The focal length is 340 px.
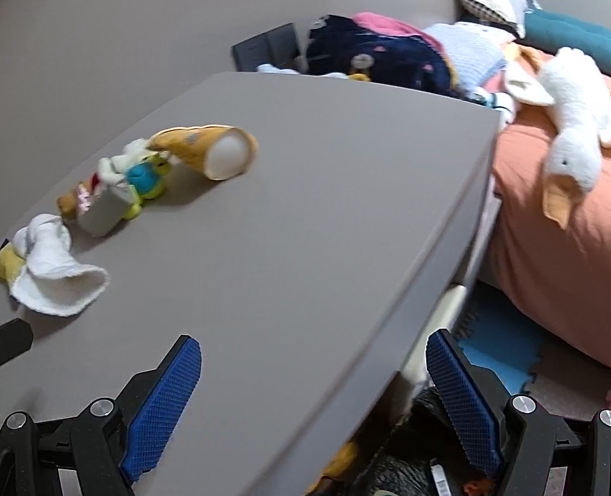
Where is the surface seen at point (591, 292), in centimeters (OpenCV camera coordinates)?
(68.2, 10.6, 57.7)

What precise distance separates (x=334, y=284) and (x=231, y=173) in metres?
0.151

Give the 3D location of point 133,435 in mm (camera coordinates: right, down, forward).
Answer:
(-43, 46, 65)

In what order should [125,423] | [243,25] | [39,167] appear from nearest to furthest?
1. [125,423]
2. [39,167]
3. [243,25]

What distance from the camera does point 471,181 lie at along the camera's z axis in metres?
0.248

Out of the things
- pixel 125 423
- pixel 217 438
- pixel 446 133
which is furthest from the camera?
pixel 446 133

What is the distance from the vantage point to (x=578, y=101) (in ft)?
1.990

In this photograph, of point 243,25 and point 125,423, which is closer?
point 125,423

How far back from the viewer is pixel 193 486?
131 millimetres

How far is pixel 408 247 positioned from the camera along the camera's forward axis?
0.207 m

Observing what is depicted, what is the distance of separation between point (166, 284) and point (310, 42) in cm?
61.1

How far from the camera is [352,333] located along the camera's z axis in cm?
17.6

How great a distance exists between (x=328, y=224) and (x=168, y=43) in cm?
46.8

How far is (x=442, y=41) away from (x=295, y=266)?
0.934 metres

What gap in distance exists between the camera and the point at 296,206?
0.830 ft

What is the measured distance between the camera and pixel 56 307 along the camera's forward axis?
0.663 ft

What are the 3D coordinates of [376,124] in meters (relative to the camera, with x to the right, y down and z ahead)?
(0.071, -0.124, 0.314)

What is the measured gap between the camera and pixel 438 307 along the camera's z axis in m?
0.506

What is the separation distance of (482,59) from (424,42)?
1.253 ft

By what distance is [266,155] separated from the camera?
0.312 m

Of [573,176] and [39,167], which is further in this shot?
[573,176]

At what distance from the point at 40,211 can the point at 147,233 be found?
0.260 m
